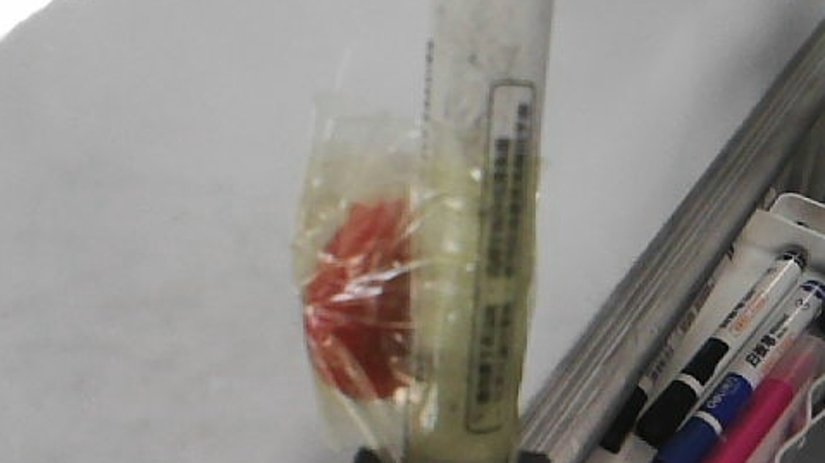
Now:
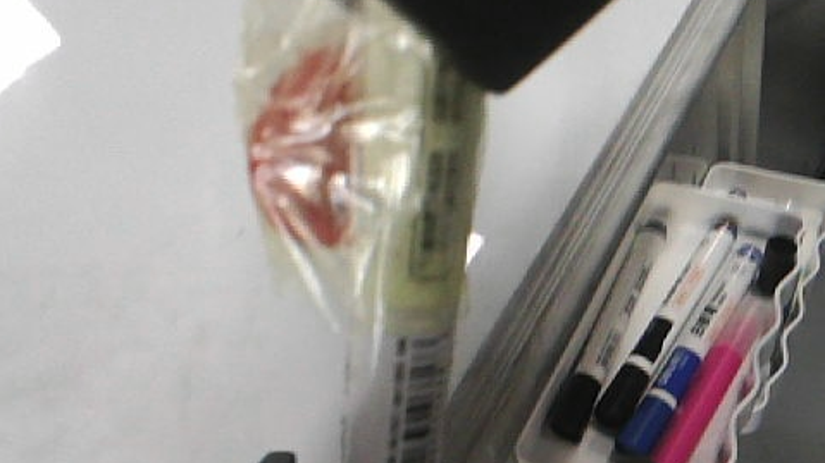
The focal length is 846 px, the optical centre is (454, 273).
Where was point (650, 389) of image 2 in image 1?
[696, 411]
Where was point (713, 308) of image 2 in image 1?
[771, 340]
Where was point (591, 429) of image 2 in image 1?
[630, 442]
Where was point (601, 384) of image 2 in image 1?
[648, 398]
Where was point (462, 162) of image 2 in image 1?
moved
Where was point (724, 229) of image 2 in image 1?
[792, 261]
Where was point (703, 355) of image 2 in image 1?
[755, 385]
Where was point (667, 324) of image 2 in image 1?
[723, 348]
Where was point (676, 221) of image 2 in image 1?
[744, 243]
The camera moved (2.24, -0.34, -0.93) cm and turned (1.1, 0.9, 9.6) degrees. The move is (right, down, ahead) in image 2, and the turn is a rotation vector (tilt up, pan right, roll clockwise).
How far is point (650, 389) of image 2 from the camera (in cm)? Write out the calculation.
Same point in image 1: (696, 411)
Lens distortion: small
Without the rotation = (696, 411) rotated by (-1.1, -0.9, -9.6) degrees = (703, 386)
Disparity in x = 703 - 650 = 53 px
Pixels from centre = 703 - 454 = 249 px
Depth = (focal length * move right - pixels from centre * move ahead) / disparity = (846 * 2.24 - 249 * (-0.93)) / 53 = (1895.04 - (-231.57)) / 53 = 2126.61 / 53 = 40.1 cm
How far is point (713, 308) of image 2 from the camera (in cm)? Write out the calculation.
Same point in image 1: (771, 340)
Lens distortion: small
Without the rotation = (771, 340) rotated by (-1.1, -0.9, -9.6) degrees = (764, 303)
Disparity in x = 764 - 713 = 51 px
Pixels from centre = 764 - 454 = 310 px
Depth = (focal length * move right - pixels from centre * move ahead) / disparity = (846 * 2.24 - 310 * (-0.93)) / 51 = (1895.04 - (-288.3)) / 51 = 2183.34 / 51 = 42.8 cm
